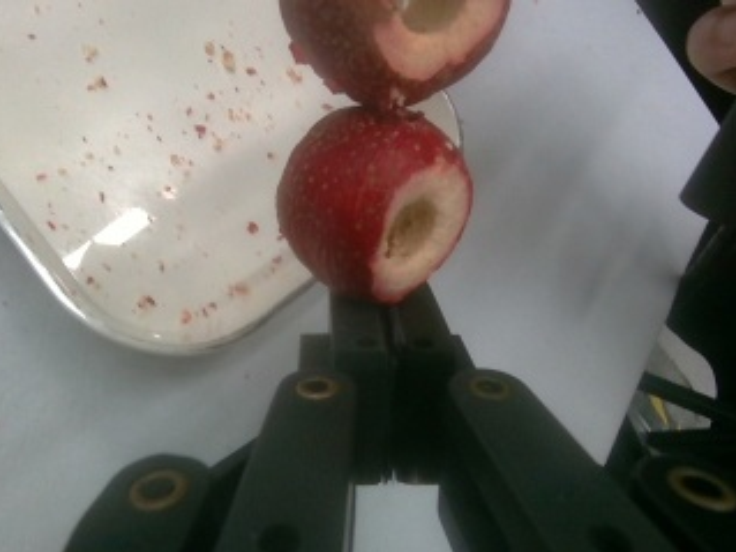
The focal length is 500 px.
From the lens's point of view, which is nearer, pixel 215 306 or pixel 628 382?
pixel 215 306

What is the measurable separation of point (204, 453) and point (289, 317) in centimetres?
4.3

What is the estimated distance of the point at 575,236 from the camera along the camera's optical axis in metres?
0.245

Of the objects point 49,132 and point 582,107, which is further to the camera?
point 582,107

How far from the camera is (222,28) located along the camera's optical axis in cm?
15.8

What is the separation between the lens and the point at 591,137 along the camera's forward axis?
290mm

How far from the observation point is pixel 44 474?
9.6cm

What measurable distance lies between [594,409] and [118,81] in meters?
0.207

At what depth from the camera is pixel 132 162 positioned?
12.6 cm

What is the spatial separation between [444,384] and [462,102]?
17.7 centimetres

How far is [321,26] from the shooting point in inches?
3.03

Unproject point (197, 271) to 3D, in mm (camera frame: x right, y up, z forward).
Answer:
(-44, 1, 127)

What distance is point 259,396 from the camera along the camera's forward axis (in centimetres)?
12.8

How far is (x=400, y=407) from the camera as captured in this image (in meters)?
0.082

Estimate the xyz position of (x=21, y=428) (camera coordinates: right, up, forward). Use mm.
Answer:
(-71, -31, 96)

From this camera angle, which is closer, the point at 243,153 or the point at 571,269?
the point at 243,153

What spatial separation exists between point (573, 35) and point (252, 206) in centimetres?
27.5

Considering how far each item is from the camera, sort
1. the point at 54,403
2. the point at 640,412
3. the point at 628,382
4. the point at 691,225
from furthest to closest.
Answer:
the point at 640,412 > the point at 691,225 > the point at 628,382 > the point at 54,403

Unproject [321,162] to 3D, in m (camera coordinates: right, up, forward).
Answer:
(-0.008, 0.018, 0.080)

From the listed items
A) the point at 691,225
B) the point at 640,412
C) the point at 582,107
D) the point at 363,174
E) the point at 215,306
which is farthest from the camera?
the point at 640,412

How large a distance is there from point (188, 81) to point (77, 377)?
0.089 meters

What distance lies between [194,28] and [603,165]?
0.229m

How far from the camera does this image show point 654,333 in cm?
25.8
